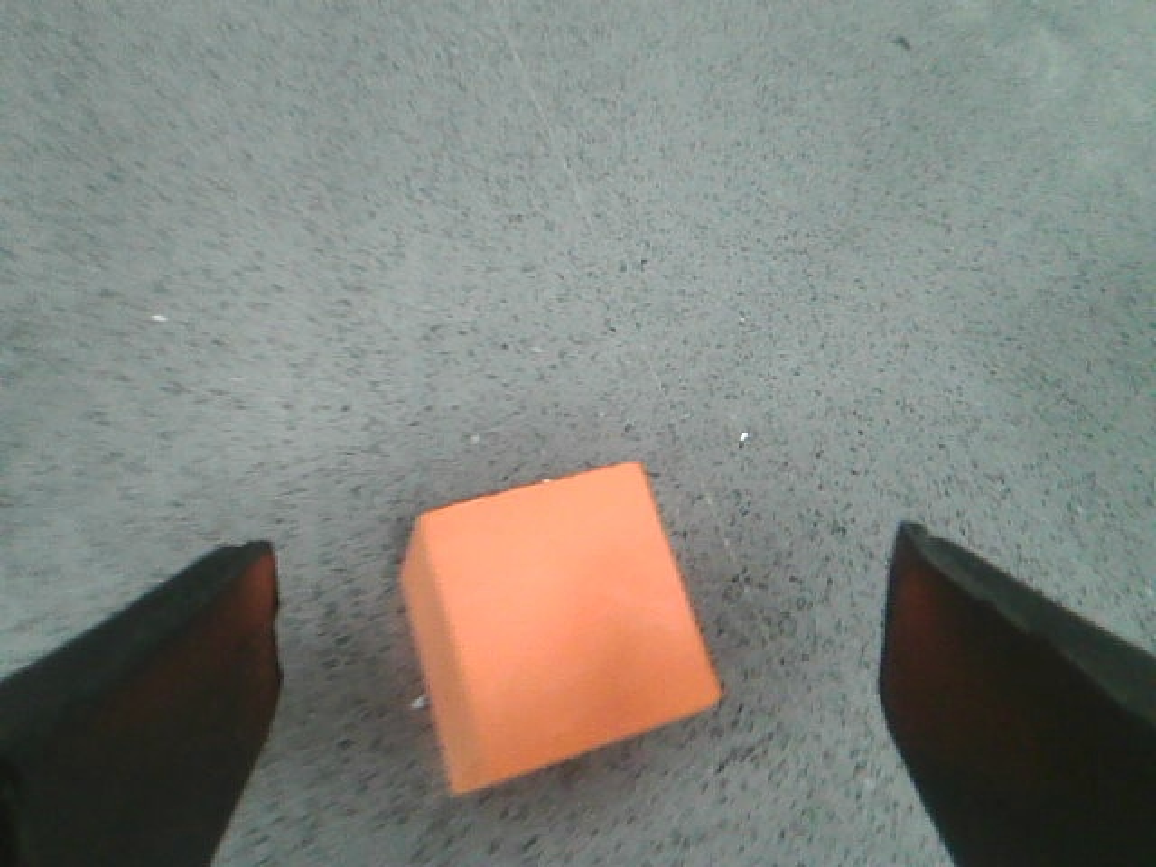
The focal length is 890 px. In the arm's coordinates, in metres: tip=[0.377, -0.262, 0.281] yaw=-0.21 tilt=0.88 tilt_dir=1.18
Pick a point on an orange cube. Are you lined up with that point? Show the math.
Orange cube: pixel (560, 640)
Where the gripper would land if it went straight down: (479, 741)
Offset right in the picture ≈ 0.017 m
Offset up in the picture ≈ 0.022 m
Picture right, in the arm's axes = (cos(yaw), sin(yaw)) = (cos(-0.21), sin(-0.21)) = (0.978, -0.208)
Picture up, in the arm's axes = (-sin(yaw), cos(yaw)) = (0.208, 0.978)
Move = offset right × picture right + offset up × picture up = 0.017 × (0.978, -0.208) + 0.022 × (0.208, 0.978) = (0.021, 0.018) m
New position = tip + move = (0.377, -0.262) + (0.021, 0.018) = (0.398, -0.244) m
Distance to move = √(0.021² + 0.018²) = 0.028 m
Lined up (within 0.02 m)? 0.028 ≥ 0.02, so no
